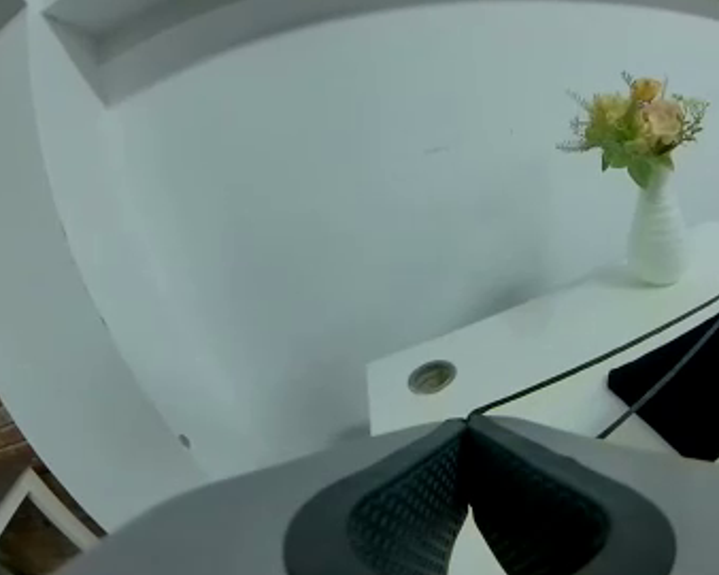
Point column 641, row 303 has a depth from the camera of 13.5 in.
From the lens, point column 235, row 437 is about 25.6 in away.
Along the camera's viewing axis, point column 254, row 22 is 19.1 in out.
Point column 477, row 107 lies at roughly 21.2 in from the camera.
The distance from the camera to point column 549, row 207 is 23.8 in.
